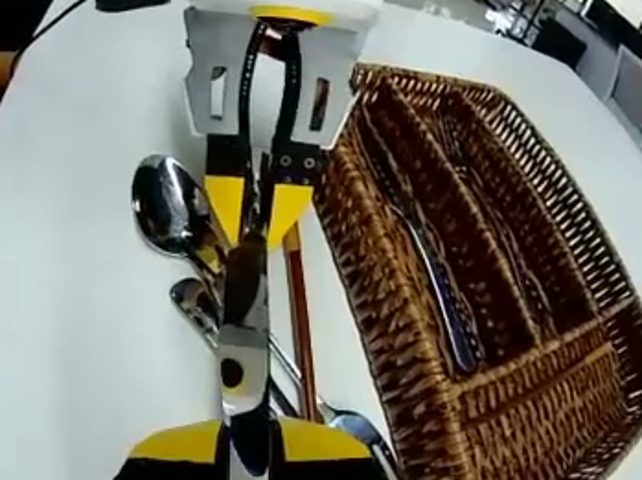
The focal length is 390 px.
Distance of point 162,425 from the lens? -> Approximately 154 mm.
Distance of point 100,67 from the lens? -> Approximately 299 mm.
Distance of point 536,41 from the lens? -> Approximately 3199 mm.
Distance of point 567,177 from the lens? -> Approximately 323 mm.
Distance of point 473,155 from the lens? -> Approximately 338 mm.
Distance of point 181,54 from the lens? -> Approximately 341 mm.
